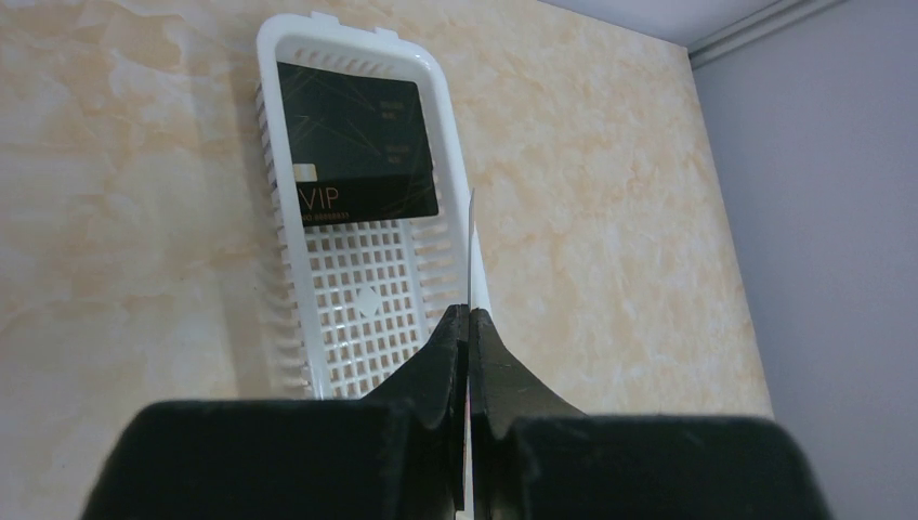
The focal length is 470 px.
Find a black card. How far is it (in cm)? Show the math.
Position in the image: (358, 142)
Edges: (350, 75), (368, 220)
Span in the image = √((368 − 350)² + (220 − 75)²) = 146 px
Actual span ≈ 7.7 cm
Distance = focal length × actual span / span in the image = 470 × 7.7 / 146 = 24.8 cm
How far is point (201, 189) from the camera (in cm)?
21.6
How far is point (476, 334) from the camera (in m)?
0.117
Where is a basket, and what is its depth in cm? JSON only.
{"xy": [272, 98], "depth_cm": 20.3}
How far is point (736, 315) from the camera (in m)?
0.597
